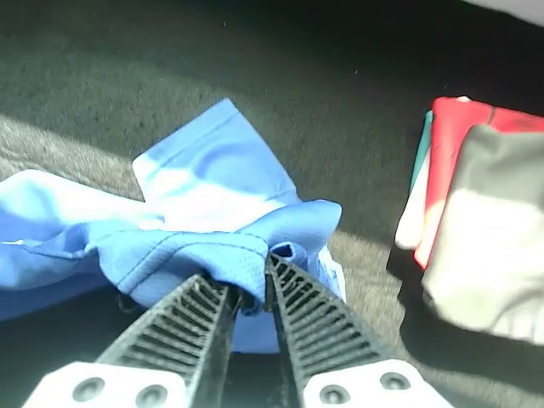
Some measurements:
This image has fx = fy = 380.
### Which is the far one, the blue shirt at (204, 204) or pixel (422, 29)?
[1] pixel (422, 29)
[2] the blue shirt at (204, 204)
1

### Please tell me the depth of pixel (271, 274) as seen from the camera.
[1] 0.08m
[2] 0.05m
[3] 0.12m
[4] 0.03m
3

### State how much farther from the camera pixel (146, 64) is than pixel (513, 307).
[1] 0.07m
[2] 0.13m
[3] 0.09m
2

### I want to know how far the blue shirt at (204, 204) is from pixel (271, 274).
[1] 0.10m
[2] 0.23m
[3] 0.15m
2

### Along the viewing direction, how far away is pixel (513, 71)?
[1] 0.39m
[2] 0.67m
1

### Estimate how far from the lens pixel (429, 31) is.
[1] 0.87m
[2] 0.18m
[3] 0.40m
3

